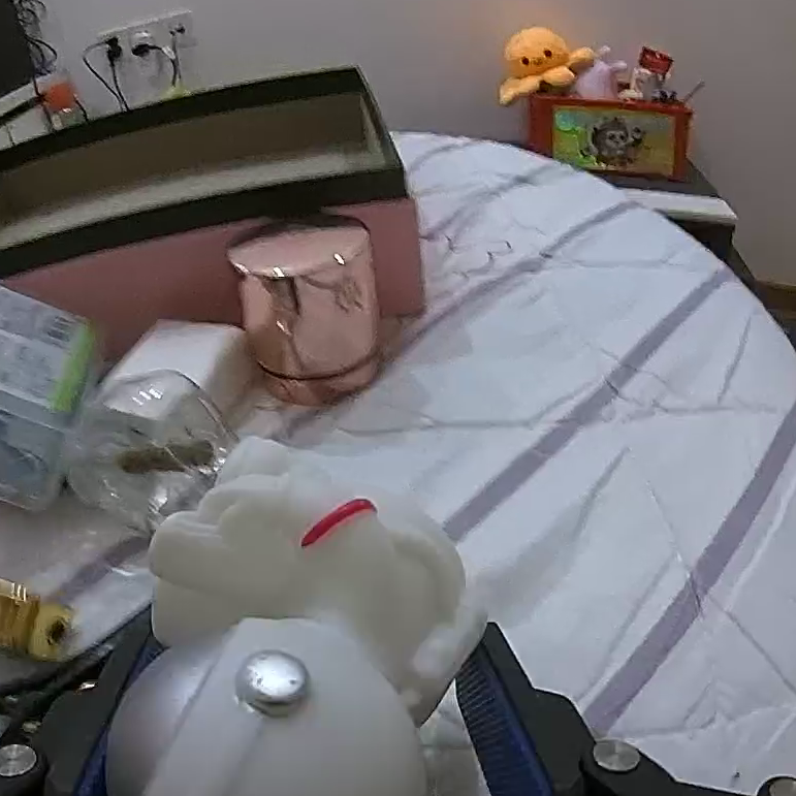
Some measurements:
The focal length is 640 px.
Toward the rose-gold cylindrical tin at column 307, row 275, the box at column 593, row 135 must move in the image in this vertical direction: down.
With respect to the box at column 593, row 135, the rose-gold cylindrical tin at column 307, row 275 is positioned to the left in the frame.
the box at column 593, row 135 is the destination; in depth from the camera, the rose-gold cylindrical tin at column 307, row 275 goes farther
